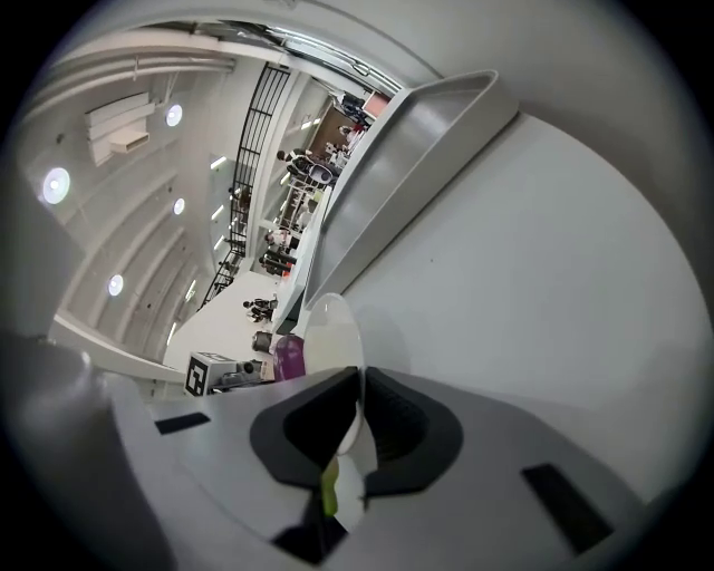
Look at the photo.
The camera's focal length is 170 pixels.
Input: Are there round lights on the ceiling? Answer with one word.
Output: Yes
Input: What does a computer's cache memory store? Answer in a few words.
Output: Frequently used data and instructions
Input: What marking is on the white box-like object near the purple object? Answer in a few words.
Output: A black-and-white square marker pattern
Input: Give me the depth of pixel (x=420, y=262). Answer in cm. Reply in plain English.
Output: Somewhere near 13.4 centimetres.
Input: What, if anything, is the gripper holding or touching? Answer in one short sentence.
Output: The gripper's black fingers are holding a thin, pale, translucent object with a rounded end.
